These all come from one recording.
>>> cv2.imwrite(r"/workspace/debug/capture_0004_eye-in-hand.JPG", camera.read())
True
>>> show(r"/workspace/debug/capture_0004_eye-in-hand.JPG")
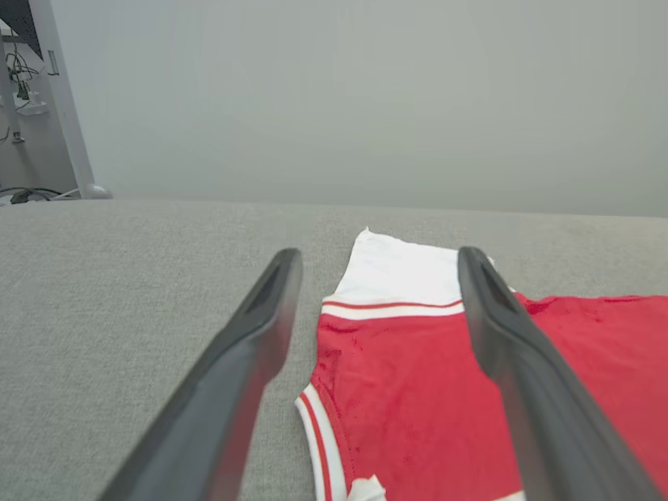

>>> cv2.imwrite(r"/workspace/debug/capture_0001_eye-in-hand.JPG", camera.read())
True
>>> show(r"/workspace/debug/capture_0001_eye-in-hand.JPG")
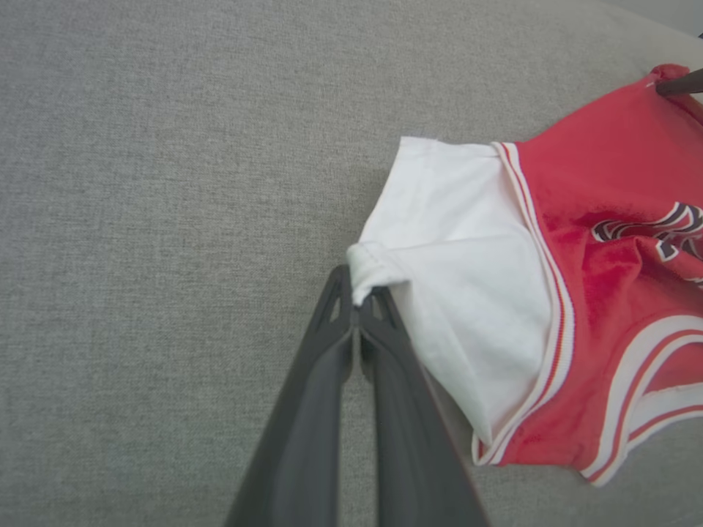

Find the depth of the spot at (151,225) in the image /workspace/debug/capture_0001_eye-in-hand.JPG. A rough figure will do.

6 inches

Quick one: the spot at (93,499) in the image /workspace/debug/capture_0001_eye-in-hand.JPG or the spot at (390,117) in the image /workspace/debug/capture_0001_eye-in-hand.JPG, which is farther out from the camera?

the spot at (390,117) in the image /workspace/debug/capture_0001_eye-in-hand.JPG

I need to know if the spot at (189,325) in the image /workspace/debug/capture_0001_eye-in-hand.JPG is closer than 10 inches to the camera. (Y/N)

Y

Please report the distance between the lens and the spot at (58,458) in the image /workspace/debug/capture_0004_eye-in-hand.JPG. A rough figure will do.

8 inches

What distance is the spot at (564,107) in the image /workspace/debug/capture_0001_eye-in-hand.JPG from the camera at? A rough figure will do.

10 inches

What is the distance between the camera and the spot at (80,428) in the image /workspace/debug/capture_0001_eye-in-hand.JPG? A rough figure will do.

5 inches

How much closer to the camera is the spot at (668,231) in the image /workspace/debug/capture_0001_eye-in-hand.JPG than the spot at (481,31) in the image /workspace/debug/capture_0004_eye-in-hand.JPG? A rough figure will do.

13 inches

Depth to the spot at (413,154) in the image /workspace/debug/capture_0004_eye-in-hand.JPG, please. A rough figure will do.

26 inches

